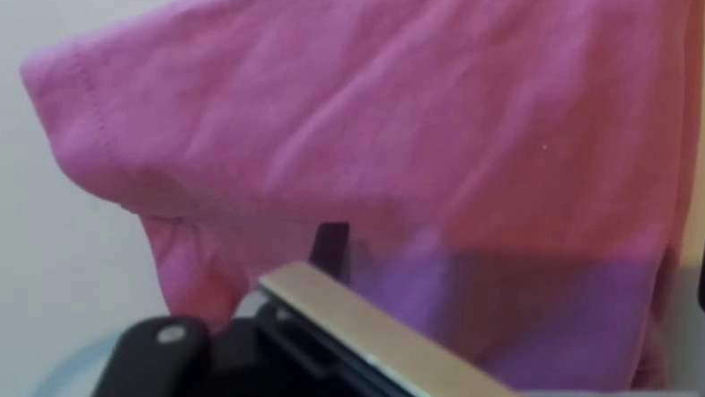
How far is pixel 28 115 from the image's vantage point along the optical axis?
0.252m

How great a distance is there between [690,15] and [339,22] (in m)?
0.096

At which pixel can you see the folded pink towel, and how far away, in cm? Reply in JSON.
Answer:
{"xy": [438, 70], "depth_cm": 17.1}

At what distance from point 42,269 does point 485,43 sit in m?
0.194

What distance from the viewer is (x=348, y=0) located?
0.177 meters

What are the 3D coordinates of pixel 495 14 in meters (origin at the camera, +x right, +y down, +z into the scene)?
(0.038, -0.049, 0.170)

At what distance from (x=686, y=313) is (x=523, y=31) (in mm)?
116

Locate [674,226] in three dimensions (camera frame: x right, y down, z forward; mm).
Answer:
(99, 9, 196)

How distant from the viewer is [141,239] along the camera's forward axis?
254 mm

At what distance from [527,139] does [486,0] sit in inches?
1.53

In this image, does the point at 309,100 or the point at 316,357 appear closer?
the point at 316,357

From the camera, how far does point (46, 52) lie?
0.620 ft

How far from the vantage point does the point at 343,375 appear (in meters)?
0.094

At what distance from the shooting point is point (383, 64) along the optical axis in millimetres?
174

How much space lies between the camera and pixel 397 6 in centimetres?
17.4

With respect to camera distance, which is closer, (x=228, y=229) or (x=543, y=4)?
(x=543, y=4)

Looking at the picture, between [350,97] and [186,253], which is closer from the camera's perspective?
[350,97]

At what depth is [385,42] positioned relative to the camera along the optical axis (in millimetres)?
174
